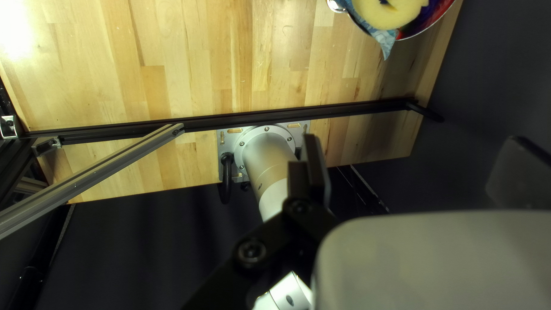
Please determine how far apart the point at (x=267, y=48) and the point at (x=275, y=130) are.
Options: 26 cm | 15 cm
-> 15 cm
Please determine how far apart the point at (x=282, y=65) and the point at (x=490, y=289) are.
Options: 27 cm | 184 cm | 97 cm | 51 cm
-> 51 cm
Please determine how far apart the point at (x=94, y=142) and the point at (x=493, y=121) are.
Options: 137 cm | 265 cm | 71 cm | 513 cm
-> 71 cm
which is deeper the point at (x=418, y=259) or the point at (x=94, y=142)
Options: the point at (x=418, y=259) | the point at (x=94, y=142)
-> the point at (x=94, y=142)
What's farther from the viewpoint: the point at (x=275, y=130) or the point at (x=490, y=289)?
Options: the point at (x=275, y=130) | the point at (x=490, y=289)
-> the point at (x=275, y=130)
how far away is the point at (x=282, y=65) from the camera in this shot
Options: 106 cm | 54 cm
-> 54 cm
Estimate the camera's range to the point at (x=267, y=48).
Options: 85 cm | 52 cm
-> 52 cm
